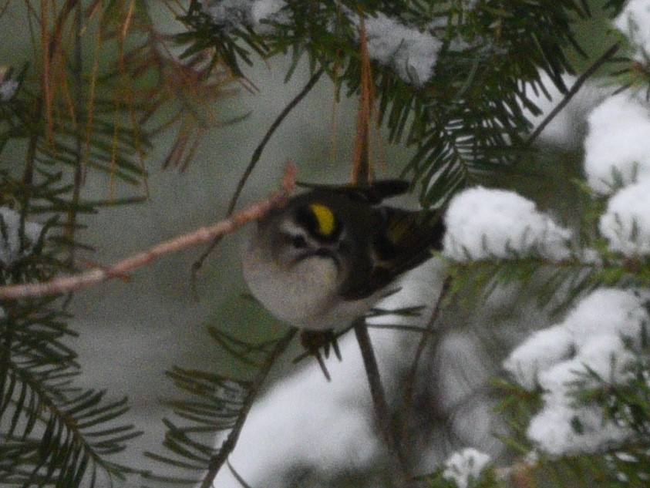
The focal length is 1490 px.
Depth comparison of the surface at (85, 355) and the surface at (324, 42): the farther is the surface at (85, 355).
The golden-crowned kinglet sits 0.48 m from the camera.
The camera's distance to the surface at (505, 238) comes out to 0.24 m.
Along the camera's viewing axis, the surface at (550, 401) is 0.23 m out.
